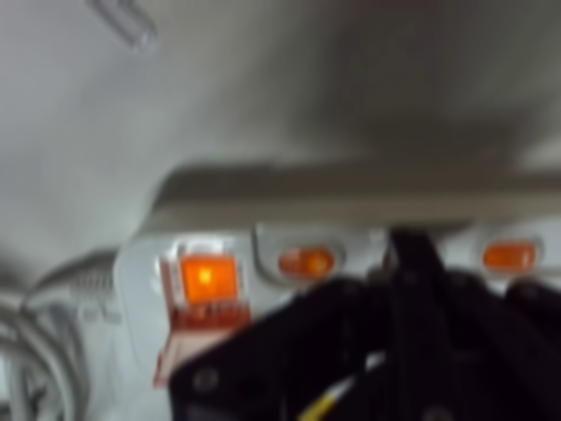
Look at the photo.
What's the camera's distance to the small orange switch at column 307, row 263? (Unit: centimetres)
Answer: 16.6
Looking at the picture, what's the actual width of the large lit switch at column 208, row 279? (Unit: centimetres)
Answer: 2.1
